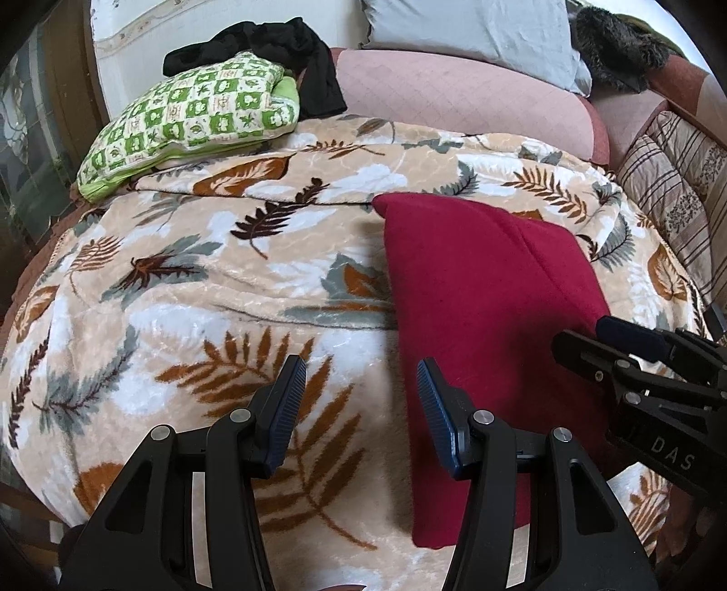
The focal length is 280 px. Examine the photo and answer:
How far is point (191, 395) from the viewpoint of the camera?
0.172m

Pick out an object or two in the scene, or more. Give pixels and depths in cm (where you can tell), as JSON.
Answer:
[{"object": "pink bolster", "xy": [463, 100], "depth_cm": 43.5}, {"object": "leaf-patterned blanket", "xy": [191, 291], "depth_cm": 22.5}, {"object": "dark red garment", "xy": [481, 291], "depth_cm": 17.0}, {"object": "green checked folded cloth", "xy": [196, 118], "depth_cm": 34.3}, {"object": "black garment", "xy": [282, 49]}]

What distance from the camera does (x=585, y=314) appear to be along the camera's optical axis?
158mm

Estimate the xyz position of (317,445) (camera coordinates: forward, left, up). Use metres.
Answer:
(0.156, 0.026, -0.092)

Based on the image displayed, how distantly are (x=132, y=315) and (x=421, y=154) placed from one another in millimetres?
435

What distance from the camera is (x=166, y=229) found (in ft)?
1.022

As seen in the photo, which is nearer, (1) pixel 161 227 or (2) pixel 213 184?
(1) pixel 161 227

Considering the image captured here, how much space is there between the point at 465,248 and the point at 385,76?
474mm

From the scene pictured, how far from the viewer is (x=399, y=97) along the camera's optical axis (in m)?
0.445

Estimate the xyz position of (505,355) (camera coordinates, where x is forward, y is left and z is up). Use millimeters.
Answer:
(145, -85, -34)

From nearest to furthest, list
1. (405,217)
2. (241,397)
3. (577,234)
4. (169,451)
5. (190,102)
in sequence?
(169,451)
(241,397)
(405,217)
(577,234)
(190,102)

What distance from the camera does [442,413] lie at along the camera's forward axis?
0.268 ft

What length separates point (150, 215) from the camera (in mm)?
341

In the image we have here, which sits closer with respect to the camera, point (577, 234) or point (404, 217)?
point (404, 217)

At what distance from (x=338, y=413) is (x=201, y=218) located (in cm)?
30.4

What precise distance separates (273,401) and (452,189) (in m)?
0.367

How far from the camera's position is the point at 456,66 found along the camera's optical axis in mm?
420

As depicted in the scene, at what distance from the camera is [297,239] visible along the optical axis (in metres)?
0.289
